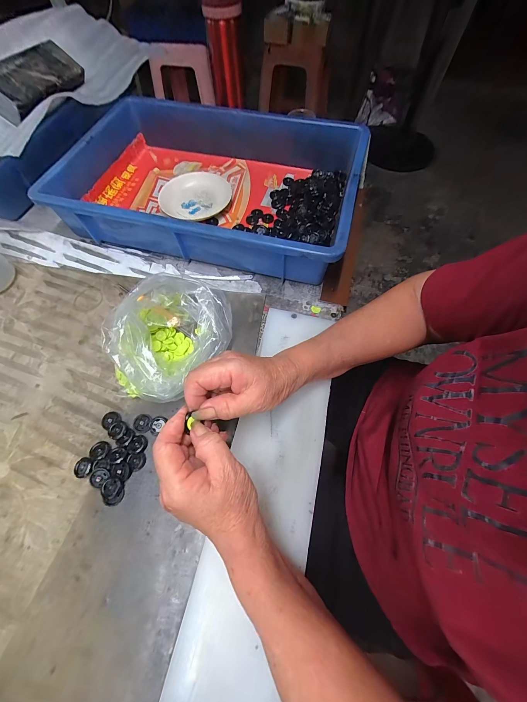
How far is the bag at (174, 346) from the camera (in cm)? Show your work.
Edges: (102, 338), (231, 338)
Actual size: about 14.6 cm
Apparent size = 231 - 102 = 129 px
Focal length: about 270 px
Depth = focal length * actual size / apparent size = 270 * 14.6 / 129 = 30.6 cm
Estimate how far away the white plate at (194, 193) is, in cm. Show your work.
Edges: (158, 196), (231, 196)
Actual size: about 12.3 cm
Apparent size = 231 - 158 = 73 px
Depth = focal length * actual size / apparent size = 270 * 12.3 / 73 = 45.5 cm
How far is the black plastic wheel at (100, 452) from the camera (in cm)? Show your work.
Edges: (89, 450), (111, 450)
Actual size: about 2.3 cm
Apparent size = 111 - 89 = 22 px
Depth = focal length * actual size / apparent size = 270 * 2.3 / 22 = 28.2 cm
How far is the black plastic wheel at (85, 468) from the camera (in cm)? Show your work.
Edges: (83, 457), (83, 478)
Actual size: about 2.2 cm
Apparent size = 478 - 457 = 21 px
Depth = focal length * actual size / apparent size = 270 * 2.2 / 21 = 28.3 cm
